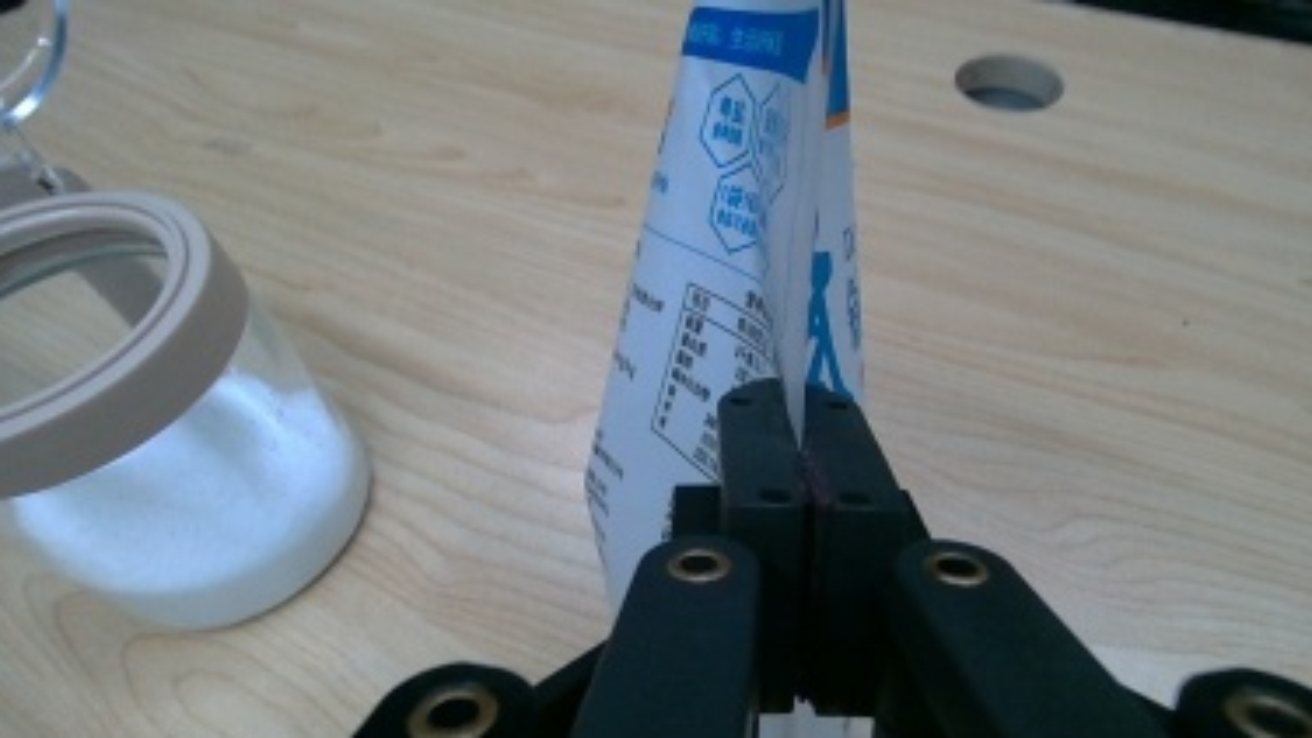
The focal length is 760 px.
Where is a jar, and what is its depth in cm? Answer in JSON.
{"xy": [176, 473], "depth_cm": 17.0}
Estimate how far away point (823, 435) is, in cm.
9.6
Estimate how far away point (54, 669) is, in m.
0.210
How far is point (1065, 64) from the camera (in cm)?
36.6
